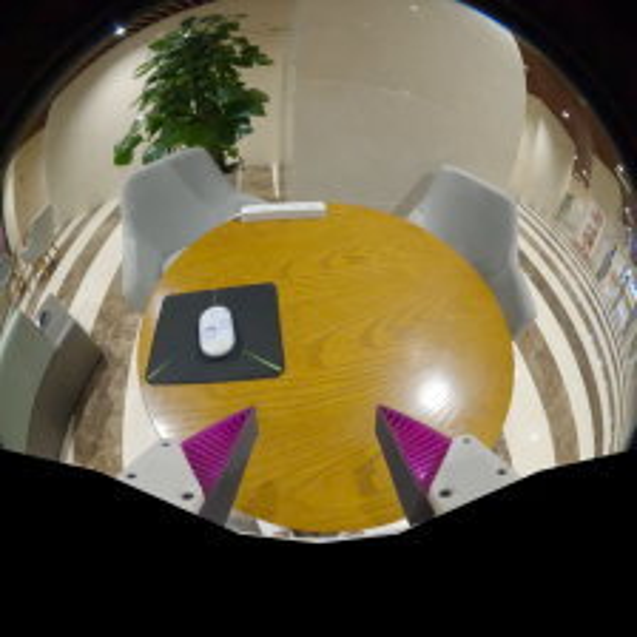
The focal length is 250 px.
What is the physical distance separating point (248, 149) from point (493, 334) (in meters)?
3.774

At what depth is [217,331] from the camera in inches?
14.95

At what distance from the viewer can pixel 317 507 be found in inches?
10.01

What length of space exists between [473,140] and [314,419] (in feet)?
4.973

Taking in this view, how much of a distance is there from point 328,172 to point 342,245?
637 millimetres

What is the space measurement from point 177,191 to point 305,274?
35.77 inches

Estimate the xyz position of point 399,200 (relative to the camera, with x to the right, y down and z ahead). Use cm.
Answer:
(43.3, -62.8, 118.4)

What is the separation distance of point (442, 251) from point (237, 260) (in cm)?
53.5

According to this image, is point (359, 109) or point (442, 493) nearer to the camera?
point (442, 493)

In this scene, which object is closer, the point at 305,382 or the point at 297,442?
the point at 297,442

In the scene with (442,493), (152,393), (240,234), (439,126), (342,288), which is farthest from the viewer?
(439,126)

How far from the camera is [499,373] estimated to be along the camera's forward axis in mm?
388

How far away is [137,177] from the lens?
0.741 metres

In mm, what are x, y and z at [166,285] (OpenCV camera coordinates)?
(-336, -70, 471)

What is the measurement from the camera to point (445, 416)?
0.339 meters

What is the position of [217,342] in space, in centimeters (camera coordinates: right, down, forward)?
(-15.9, 3.9, 36.9)

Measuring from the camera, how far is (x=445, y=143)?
913mm

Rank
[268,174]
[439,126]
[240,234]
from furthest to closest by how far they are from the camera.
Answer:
[268,174] > [439,126] > [240,234]

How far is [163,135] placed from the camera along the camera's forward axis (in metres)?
0.806

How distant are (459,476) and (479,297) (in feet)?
1.874

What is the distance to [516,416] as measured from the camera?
1091 millimetres

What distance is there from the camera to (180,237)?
1.015 m

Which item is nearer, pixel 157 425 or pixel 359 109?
pixel 157 425
